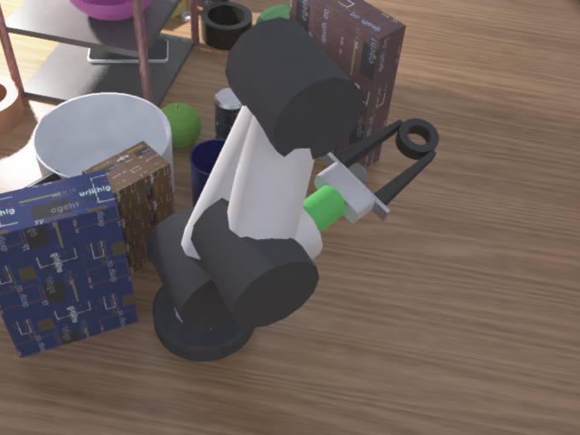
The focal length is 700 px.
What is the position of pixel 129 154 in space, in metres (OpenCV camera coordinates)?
(-0.216, -0.085, 0.950)

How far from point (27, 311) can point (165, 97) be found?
0.560 metres

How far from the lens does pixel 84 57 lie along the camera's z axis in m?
1.354

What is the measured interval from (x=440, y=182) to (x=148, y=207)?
0.509 metres

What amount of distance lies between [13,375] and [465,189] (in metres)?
0.753

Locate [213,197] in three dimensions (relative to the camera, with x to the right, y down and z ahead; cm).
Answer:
(-8.7, -2.3, 80.1)

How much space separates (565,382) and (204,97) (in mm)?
793

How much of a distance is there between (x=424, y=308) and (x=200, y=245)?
381mm

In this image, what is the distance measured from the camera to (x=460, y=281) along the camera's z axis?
1049 millimetres

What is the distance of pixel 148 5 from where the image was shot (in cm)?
124.6

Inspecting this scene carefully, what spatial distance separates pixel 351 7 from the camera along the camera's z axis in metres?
1.046

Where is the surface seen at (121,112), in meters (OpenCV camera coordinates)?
(-0.274, -0.170, 1.148)

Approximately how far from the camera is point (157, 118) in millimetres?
1118

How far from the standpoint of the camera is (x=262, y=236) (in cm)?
75.5

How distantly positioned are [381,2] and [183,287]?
1001 millimetres

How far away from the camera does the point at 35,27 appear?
1.180m

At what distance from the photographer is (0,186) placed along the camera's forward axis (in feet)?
3.707

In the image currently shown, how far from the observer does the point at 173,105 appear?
118.1cm
